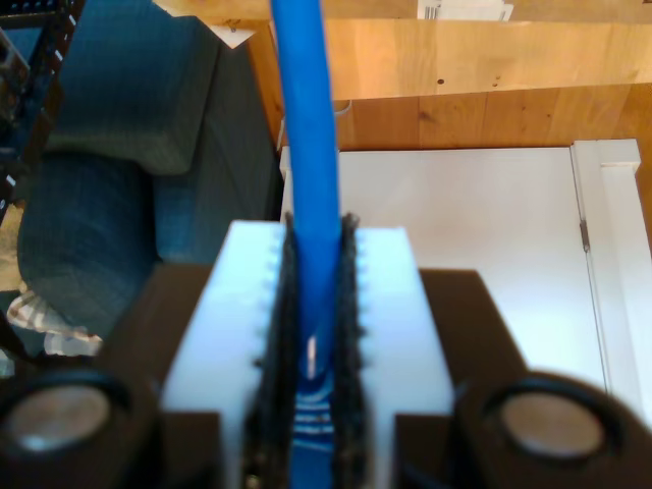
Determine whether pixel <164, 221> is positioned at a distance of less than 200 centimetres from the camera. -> yes
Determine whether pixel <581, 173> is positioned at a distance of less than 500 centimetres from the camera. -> yes
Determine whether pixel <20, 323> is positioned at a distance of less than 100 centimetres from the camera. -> no
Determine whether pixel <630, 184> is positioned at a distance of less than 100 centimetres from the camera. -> no
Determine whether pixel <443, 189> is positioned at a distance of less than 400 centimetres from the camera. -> yes
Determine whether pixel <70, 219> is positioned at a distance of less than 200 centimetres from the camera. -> yes
